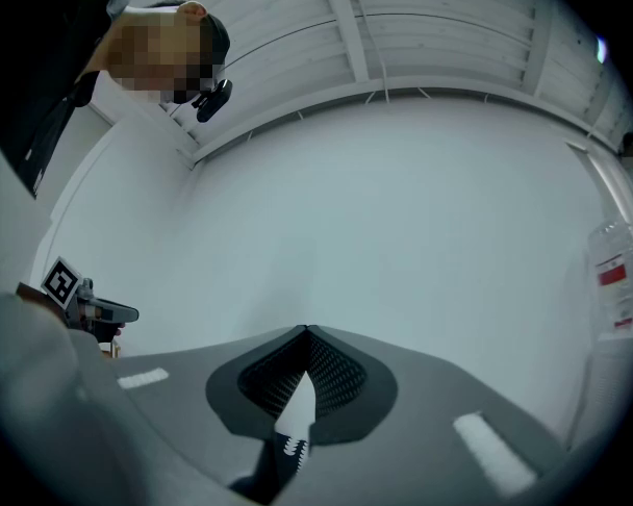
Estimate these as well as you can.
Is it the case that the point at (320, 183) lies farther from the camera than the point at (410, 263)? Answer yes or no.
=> Yes
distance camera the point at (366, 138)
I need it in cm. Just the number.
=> 82.7
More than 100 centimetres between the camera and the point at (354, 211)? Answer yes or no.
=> No
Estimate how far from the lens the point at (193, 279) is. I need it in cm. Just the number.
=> 85.8
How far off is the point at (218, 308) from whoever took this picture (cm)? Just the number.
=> 72.0
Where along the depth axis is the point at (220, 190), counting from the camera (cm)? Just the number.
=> 113.6
